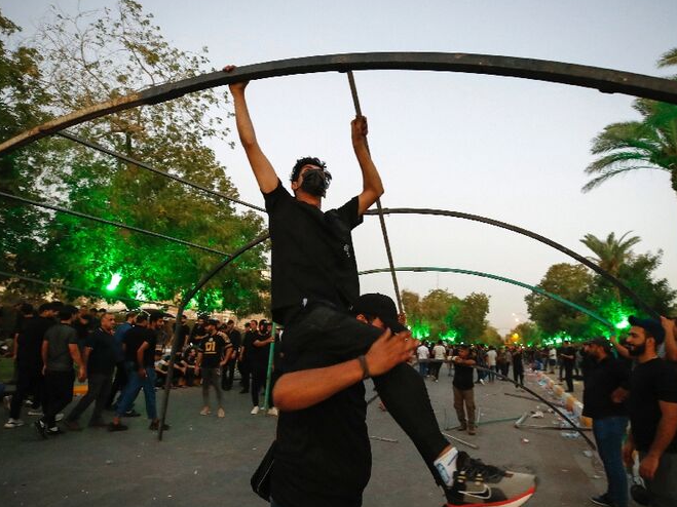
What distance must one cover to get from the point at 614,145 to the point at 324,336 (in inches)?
871

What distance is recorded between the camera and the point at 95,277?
19324 mm

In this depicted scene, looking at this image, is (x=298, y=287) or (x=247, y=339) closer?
(x=298, y=287)

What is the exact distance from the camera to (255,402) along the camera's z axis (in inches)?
476

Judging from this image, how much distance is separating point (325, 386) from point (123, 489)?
5.15 metres

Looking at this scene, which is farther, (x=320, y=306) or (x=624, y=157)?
(x=624, y=157)

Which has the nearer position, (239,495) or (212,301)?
(239,495)

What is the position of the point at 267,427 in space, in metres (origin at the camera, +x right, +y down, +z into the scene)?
(-1.57, 3.90, 9.69)

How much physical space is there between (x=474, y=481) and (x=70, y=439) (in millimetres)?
8392

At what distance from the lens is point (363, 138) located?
320cm

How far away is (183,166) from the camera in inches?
812

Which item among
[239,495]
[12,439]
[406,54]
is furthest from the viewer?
[12,439]

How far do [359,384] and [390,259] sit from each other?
4116 millimetres

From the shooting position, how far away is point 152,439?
26.9 feet

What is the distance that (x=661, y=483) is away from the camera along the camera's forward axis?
12.2 ft

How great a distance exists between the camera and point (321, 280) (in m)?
2.25

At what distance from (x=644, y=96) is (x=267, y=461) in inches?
98.0

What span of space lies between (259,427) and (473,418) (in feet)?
16.0

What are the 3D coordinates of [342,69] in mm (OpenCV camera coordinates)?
(26, -1004, 2343)

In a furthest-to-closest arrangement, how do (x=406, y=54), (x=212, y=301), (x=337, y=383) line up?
(x=212, y=301), (x=406, y=54), (x=337, y=383)

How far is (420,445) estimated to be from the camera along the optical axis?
2015mm

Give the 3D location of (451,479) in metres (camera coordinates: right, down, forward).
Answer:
(0.54, 1.08, 2.02)

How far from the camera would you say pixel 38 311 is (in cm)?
949
